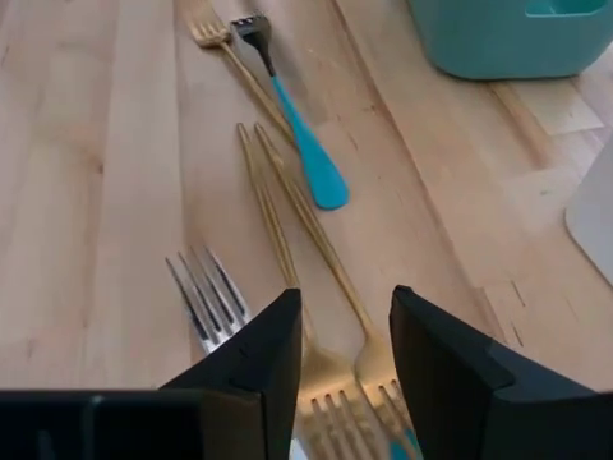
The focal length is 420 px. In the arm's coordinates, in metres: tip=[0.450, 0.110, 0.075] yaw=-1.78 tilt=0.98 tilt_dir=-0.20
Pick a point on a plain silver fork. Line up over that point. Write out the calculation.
Plain silver fork: pixel (206, 303)
Where the gripper would land: (341, 388)
Offset right in the picture ≈ -0.063 m
Offset up in the picture ≈ 0.040 m
Picture right, in the arm's axes = (cos(yaw), sin(yaw)) = (cos(-1.78), sin(-1.78)) = (-0.208, -0.978)
Picture up, in the arm's axes = (-sin(yaw), cos(yaw)) = (0.978, -0.208)
Move = offset right × picture right + offset up × picture up = -0.063 × (-0.208, -0.978) + 0.040 × (0.978, -0.208) = (0.052, 0.053) m
New position = tip + move = (0.450, 0.110) + (0.052, 0.053) = (0.502, 0.163) m
Length of the move = √(0.052² + 0.053²) = 0.074 m
Lined up before the move (within 0.02 m)? 0.074 ≥ 0.02, so no
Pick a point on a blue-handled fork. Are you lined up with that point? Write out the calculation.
Blue-handled fork: pixel (304, 151)
Where the gripper would land: (341, 388)
Offset right in the picture ≈ -0.016 m
Offset up in the picture ≈ 0.137 m
Picture right, in the arm's axes = (cos(yaw), sin(yaw)) = (cos(-1.78), sin(-1.78)) = (-0.208, -0.978)
Picture up, in the arm's axes = (-sin(yaw), cos(yaw)) = (0.978, -0.208)
Move = offset right × picture right + offset up × picture up = -0.016 × (-0.208, -0.978) + 0.137 × (0.978, -0.208) = (0.137, -0.013) m
New position = tip + move = (0.450, 0.110) + (0.137, -0.013) = (0.587, 0.097) m
Length of the move = √(0.137² + (-0.013)²) = 0.138 m
Lined up (within 0.02 m)? 0.138 ≥ 0.02, so no
